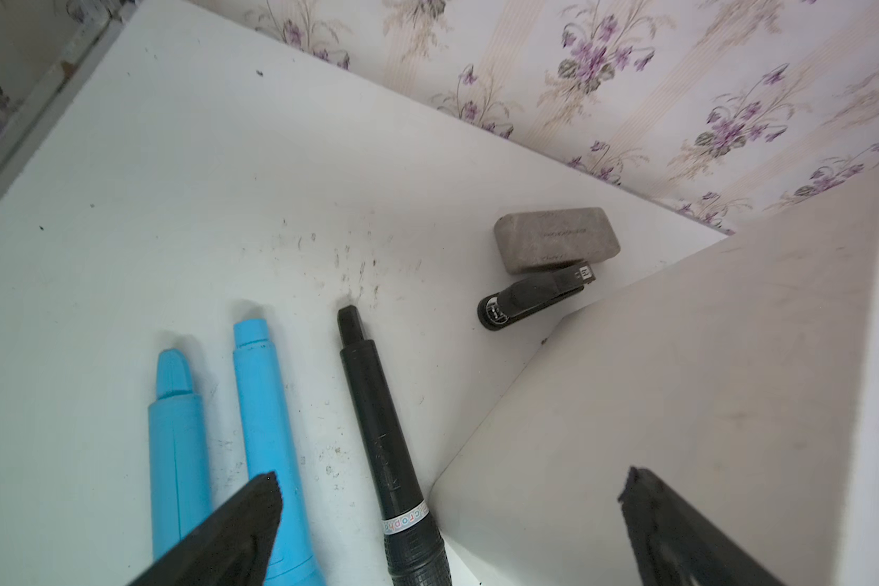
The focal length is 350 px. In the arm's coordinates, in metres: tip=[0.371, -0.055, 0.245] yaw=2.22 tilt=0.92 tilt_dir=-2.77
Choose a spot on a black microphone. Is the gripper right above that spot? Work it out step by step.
Black microphone: pixel (413, 543)
Where the gripper would land: (359, 463)
Gap right in the image ≈ 0.041 m
Gap up in the image ≈ -0.051 m
Image right, in the arm's axes = (cos(yaw), sin(yaw)) = (cos(2.22), sin(2.22)) = (-0.605, 0.797)
Image up, in the arm's axes = (-sin(yaw), cos(yaw)) = (-0.797, -0.605)
Move = gap right × image right + gap up × image up = 0.041 × (-0.605, 0.797) + (-0.051) × (-0.797, -0.605) = (0.016, 0.064) m
New position = tip + move = (0.371, -0.055) + (0.016, 0.064) = (0.387, 0.009) m
Distance to move = √(0.016² + 0.064²) = 0.066 m
Lined up (within 0.02 m)? 0.066 ≥ 0.02, so no
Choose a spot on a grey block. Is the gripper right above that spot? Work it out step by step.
Grey block: pixel (543, 240)
Where the gripper would land: (359, 463)
Gap right in the image ≈ 0.184 m
Gap up in the image ≈ 0.222 m
Image right, in the arm's axes = (cos(yaw), sin(yaw)) = (cos(2.22), sin(2.22)) = (-0.605, 0.797)
Image up, in the arm's axes = (-sin(yaw), cos(yaw)) = (-0.797, -0.605)
Move = gap right × image right + gap up × image up = 0.184 × (-0.605, 0.797) + 0.222 × (-0.797, -0.605) = (-0.288, 0.012) m
New position = tip + move = (0.371, -0.055) + (-0.288, 0.012) = (0.083, -0.043) m
Distance to move = √((-0.288)² + 0.012²) = 0.288 m
Lined up (within 0.02 m)? 0.288 ≥ 0.02, so no
